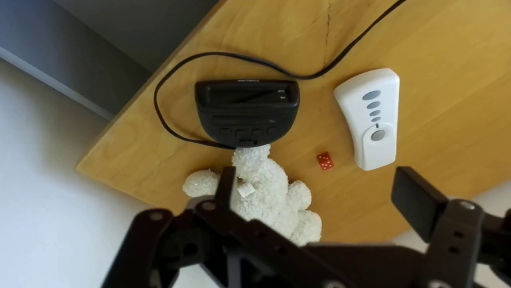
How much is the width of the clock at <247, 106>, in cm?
Best guess: 9.1 cm.
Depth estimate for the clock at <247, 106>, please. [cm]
Estimated at 26.3 cm.
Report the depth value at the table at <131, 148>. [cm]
Estimated at 33.2 cm.
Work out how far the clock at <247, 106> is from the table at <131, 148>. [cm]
It comes to 15.5 cm.
